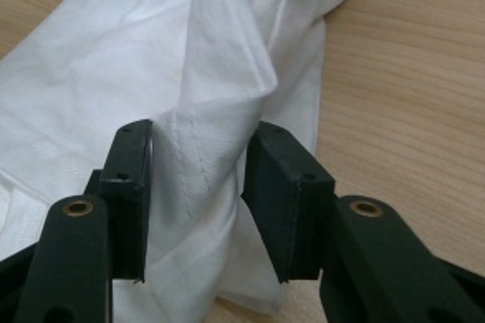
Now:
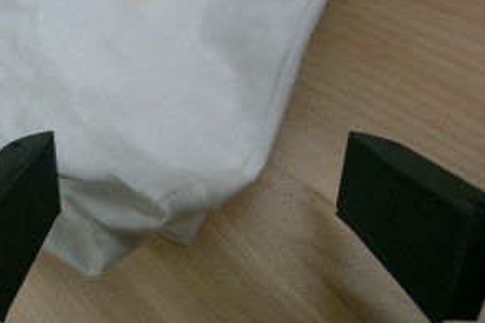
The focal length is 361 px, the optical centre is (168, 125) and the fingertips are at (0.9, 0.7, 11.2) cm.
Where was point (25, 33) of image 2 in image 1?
[69, 108]
